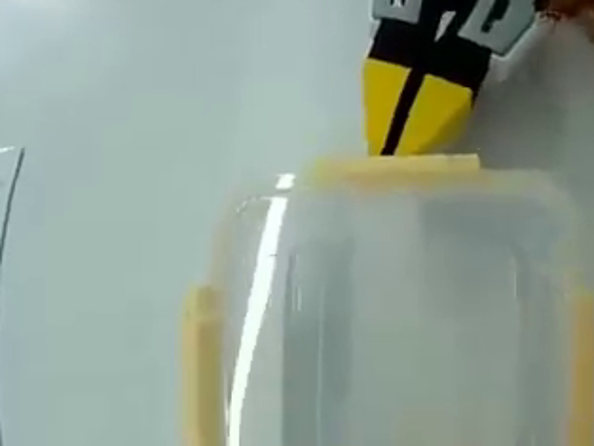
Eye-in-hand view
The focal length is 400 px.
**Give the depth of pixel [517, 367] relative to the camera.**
6.8 in

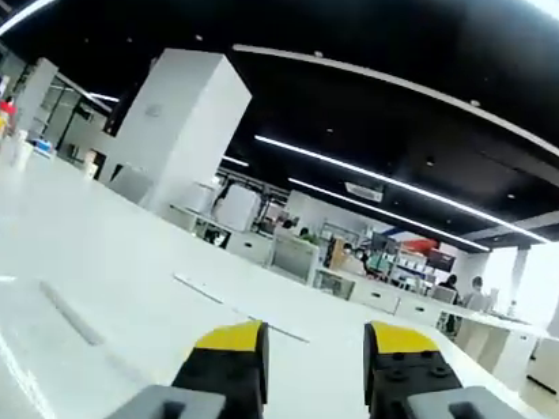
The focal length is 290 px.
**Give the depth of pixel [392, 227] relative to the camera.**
175.8 in

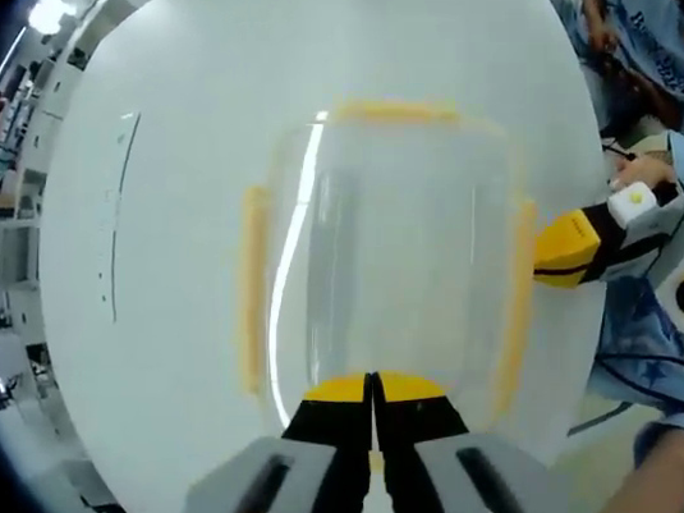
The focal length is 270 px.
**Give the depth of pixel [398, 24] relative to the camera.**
7.6 in

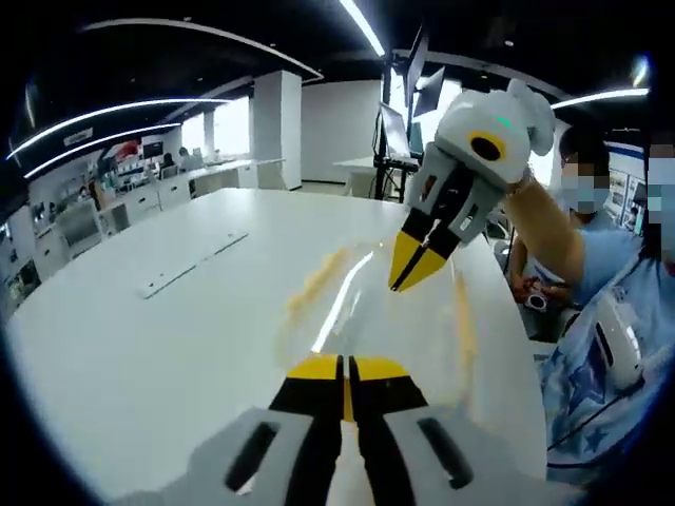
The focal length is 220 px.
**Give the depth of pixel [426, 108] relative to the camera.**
51.4 in

